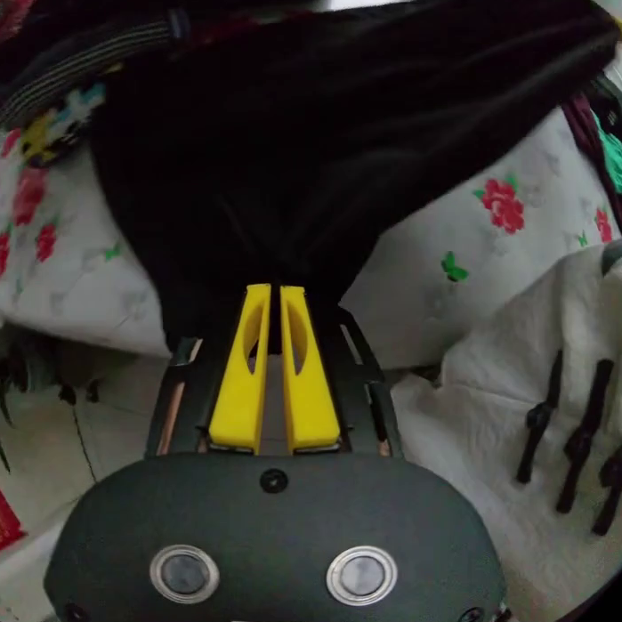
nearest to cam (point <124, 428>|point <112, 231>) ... point <112, 231>
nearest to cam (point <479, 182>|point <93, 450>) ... point <479, 182>
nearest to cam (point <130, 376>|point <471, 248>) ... point <471, 248>
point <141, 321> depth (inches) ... 13.7
